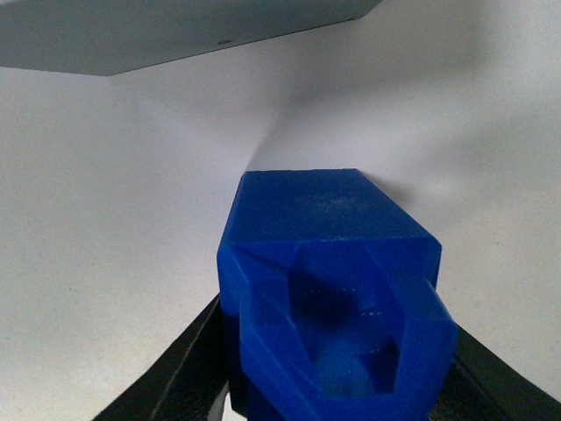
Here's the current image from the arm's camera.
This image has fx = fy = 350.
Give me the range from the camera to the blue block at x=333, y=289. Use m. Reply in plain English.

The estimated depth of the blue block at x=333, y=289 from the camera is 0.074 metres.

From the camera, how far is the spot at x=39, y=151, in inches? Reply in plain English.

The spot at x=39, y=151 is at a depth of 5.0 inches.

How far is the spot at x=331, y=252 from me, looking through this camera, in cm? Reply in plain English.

In camera coordinates, the spot at x=331, y=252 has a depth of 7.2 centimetres.

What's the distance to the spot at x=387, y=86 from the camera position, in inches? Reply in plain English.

From the lens, the spot at x=387, y=86 is about 5.1 inches away.

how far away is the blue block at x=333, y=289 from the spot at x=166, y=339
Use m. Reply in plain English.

The straight-line distance between the spot at x=166, y=339 and the blue block at x=333, y=289 is 0.110 metres.

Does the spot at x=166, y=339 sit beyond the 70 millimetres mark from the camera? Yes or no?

Yes

